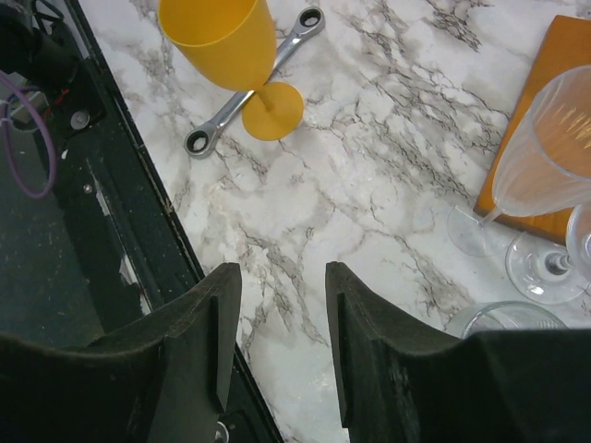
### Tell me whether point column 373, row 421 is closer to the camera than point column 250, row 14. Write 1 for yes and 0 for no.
1

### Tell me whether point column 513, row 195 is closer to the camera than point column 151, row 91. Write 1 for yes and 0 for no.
1

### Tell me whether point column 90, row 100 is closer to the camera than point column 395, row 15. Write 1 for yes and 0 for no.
0

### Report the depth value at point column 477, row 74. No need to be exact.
Estimated at 38 cm.

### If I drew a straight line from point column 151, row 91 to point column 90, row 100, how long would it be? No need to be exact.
9 cm or so.

